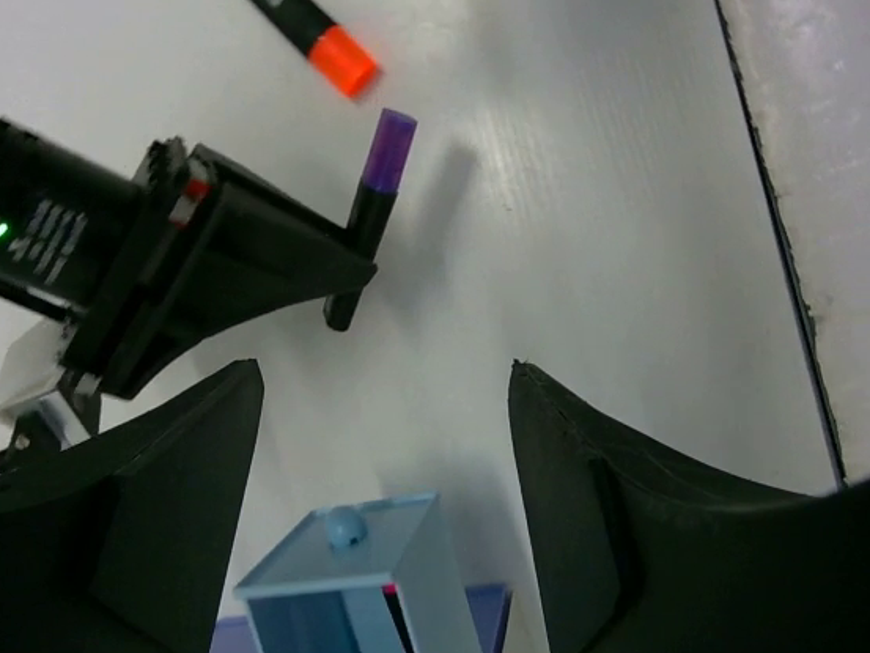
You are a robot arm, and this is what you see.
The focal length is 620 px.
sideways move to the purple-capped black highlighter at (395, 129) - Right 3 millimetres.
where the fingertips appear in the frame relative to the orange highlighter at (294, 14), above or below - Below.
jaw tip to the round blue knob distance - 155 millimetres.
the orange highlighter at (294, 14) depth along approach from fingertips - 270 millimetres.
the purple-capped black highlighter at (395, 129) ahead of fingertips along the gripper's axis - 141 millimetres.
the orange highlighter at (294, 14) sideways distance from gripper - Left 55 millimetres.
